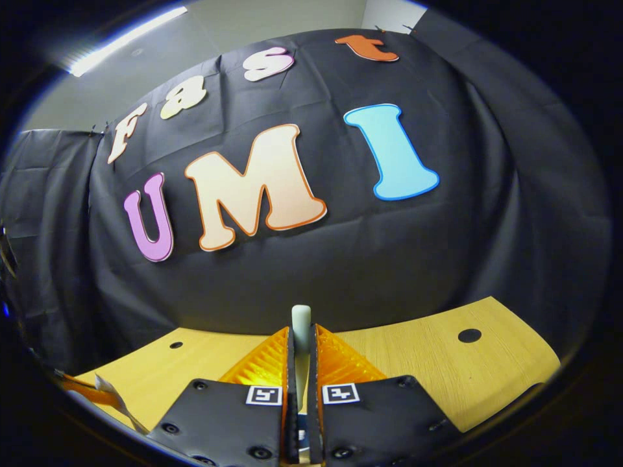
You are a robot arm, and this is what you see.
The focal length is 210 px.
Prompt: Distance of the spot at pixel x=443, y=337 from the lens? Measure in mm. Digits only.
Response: 325

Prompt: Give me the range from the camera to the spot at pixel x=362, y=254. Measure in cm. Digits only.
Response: 49.5

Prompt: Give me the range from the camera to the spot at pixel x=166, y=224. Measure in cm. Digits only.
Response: 53.9

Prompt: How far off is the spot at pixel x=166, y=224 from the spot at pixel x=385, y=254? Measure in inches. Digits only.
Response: 25.3

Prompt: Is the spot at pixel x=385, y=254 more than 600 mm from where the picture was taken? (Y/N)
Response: N

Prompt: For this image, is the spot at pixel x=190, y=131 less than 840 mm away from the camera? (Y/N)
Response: Y

